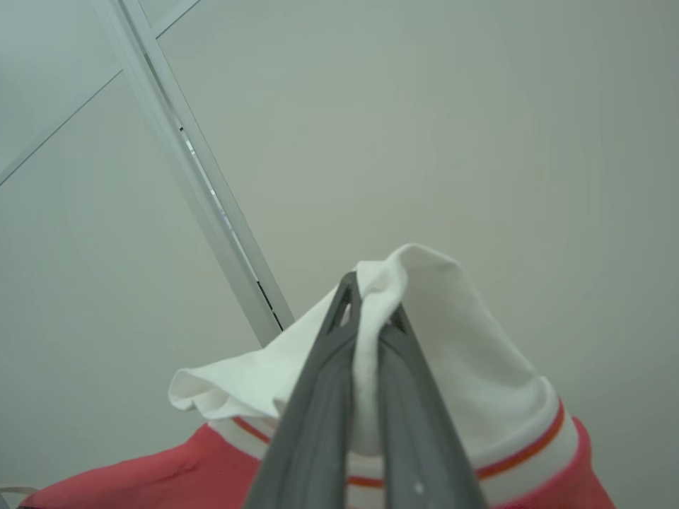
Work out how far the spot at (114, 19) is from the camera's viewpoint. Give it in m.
Somewhere near 0.533 meters.
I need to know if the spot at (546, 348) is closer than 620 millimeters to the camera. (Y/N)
Y
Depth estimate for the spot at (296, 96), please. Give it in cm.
Maybe 49.8 centimeters.
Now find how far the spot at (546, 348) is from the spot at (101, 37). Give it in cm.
Looks like 82.2 centimeters.
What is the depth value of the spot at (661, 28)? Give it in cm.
Approximately 37.1 centimeters.
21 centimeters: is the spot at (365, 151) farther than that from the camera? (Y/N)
Y
